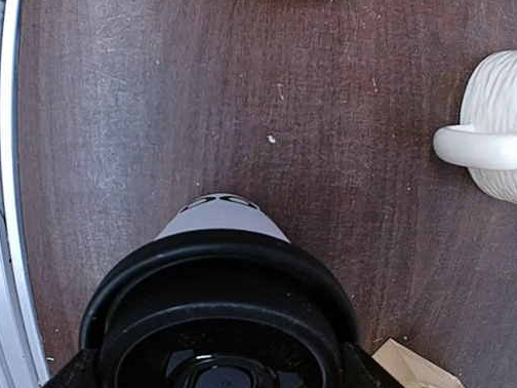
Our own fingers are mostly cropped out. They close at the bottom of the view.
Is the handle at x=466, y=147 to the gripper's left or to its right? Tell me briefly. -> Should be right.
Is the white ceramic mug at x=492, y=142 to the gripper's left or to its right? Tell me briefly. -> Should be right.
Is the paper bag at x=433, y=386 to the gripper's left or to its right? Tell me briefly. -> Should be right.
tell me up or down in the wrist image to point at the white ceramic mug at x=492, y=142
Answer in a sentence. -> That's a move up.
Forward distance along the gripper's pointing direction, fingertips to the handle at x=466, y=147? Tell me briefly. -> Roughly 3 in.
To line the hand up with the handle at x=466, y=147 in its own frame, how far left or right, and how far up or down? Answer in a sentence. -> You'd move 5 in right and 2 in up.
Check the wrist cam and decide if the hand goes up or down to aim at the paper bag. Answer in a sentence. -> Move down in the image.
